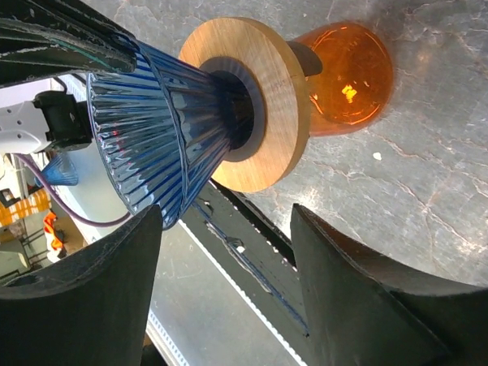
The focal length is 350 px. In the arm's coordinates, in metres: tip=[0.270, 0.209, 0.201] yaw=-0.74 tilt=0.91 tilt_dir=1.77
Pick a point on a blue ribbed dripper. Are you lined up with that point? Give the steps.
Blue ribbed dripper: pixel (156, 140)
Going straight down, the gripper lands at: (403, 127)
Gap right in the image ≈ -0.067 m
Gap up in the image ≈ 0.015 m, ignoring height (the point only appears below the landing spot because of the viewpoint)
Image right, in the arm's axes = (cos(yaw), sin(yaw)) = (cos(-0.74), sin(-0.74)) = (0.738, -0.674)
Image up, in the arm's axes = (-sin(yaw), cos(yaw)) = (0.674, 0.738)
Move = gap right × image right + gap up × image up = -0.067 × (0.738, -0.674) + 0.015 × (0.674, 0.738) = (-0.039, 0.056) m
Goal = tip + move = (0.270, 0.209) + (-0.039, 0.056) = (0.231, 0.265) m
Distance to move = √((-0.039)² + 0.056²) = 0.068 m
Lined up (within 0.02 m)? 0.068 ≥ 0.02, so no
